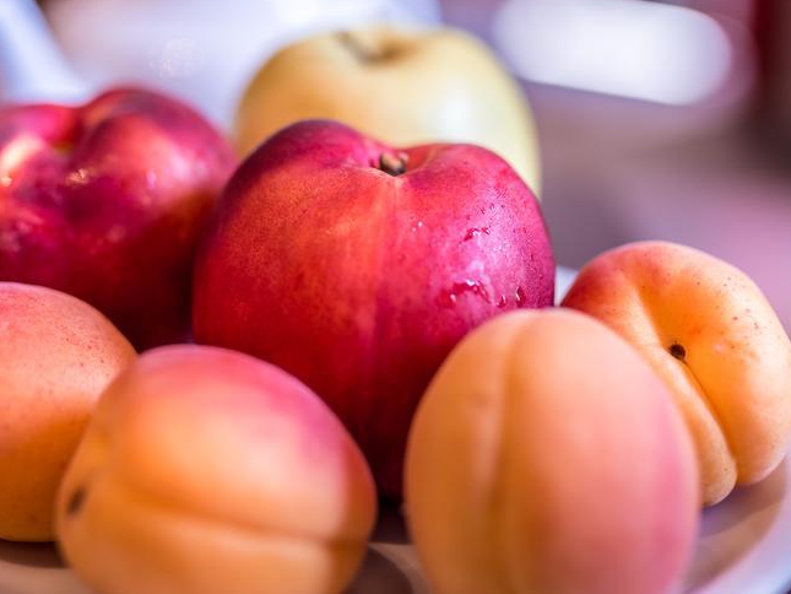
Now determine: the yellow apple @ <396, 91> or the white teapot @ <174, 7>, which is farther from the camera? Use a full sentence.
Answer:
As for the yellow apple @ <396, 91> and the white teapot @ <174, 7>, the farther away is the white teapot.
